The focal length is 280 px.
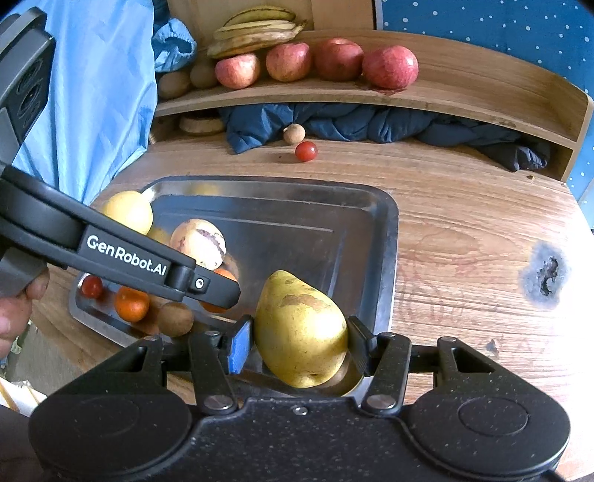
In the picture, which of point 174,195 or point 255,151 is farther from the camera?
point 255,151

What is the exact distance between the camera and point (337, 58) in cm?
28.1

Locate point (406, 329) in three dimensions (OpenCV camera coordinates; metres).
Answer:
(0.074, 0.052, 0.179)

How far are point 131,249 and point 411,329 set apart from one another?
0.578 ft

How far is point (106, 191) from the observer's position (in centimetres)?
35.7

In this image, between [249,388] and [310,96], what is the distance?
1.049 ft

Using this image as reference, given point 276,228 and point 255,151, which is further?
point 255,151

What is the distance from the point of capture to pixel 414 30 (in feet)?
0.887

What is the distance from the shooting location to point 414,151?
31.0 cm

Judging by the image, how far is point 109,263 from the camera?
9.0cm

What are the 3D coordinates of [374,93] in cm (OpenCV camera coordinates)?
(8.8, -19.3, 28.2)

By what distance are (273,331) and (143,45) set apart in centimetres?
48.8

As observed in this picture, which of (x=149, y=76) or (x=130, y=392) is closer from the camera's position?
(x=130, y=392)

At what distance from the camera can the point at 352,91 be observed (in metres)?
0.293

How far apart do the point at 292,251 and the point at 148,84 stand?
14.61 inches

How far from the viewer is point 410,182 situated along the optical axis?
0.273m

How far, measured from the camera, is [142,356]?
0.075 meters

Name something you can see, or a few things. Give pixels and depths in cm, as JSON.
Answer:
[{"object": "shelf", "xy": [463, 96], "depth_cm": 27.0}, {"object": "yellow pear", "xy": [301, 330], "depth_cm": 11.7}, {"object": "blue cloth", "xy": [353, 124], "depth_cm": 32.5}]
